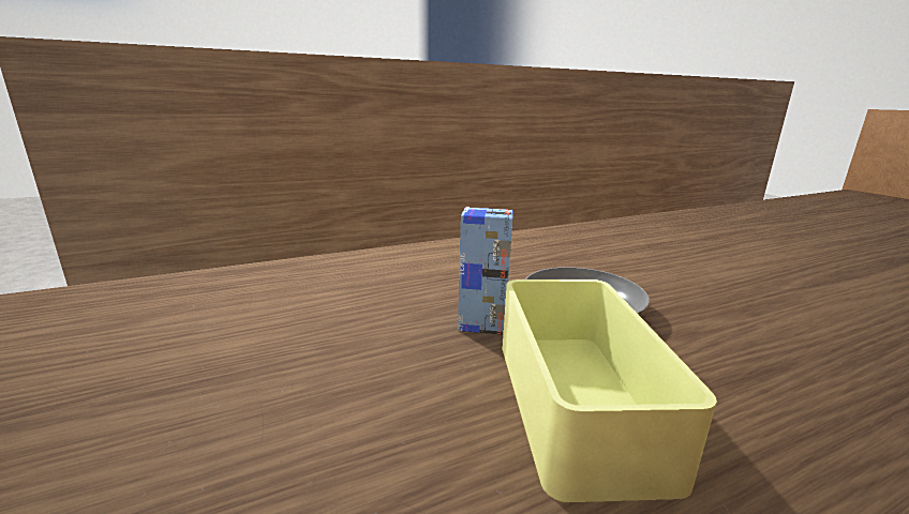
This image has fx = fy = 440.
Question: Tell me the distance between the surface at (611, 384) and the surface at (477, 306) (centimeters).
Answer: 13.9 centimetres

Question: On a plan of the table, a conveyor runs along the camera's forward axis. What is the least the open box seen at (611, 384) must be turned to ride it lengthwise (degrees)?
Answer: 3 degrees

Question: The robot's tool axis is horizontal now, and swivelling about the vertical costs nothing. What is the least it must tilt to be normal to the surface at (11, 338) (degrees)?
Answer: 90 degrees

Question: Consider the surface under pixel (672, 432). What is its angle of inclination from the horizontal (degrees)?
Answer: 90 degrees

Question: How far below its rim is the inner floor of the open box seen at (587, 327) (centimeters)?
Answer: 6.1 centimetres

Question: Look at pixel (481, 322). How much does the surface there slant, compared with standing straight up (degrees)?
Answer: 0 degrees

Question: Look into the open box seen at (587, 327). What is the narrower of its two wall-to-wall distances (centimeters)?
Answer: 8.4 centimetres

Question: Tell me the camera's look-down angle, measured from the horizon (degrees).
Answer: 20 degrees

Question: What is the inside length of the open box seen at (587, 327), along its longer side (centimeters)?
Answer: 16.9 centimetres

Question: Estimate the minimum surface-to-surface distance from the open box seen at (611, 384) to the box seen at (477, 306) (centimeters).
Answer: 1.3 centimetres

